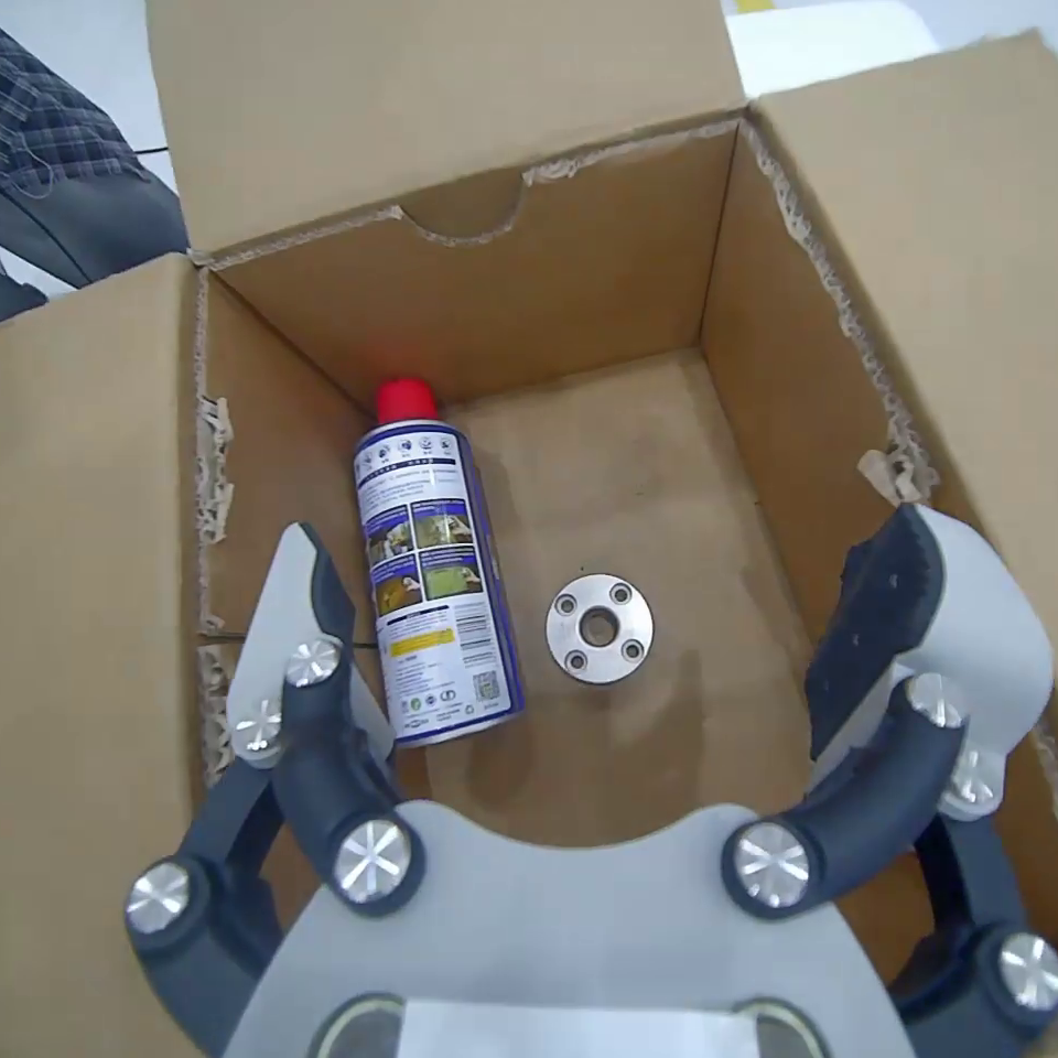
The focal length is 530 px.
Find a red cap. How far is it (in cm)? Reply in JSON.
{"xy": [407, 401], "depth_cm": 29.2}
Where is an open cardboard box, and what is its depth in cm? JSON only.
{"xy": [591, 212], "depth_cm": 21.6}
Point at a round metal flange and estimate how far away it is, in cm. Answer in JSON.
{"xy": [600, 628], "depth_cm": 28.6}
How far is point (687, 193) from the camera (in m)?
0.22
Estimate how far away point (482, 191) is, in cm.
19.6
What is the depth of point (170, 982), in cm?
6.1
